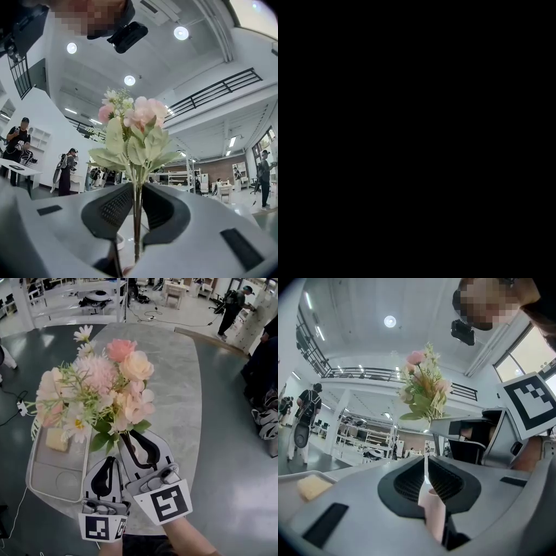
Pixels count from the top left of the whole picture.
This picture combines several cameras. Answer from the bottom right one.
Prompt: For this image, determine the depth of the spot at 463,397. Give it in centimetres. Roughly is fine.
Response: 267

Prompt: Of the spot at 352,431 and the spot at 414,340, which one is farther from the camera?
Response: spot at 352,431

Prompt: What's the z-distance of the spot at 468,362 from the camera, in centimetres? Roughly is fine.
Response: 358

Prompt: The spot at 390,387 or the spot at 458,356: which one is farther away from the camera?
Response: spot at 458,356

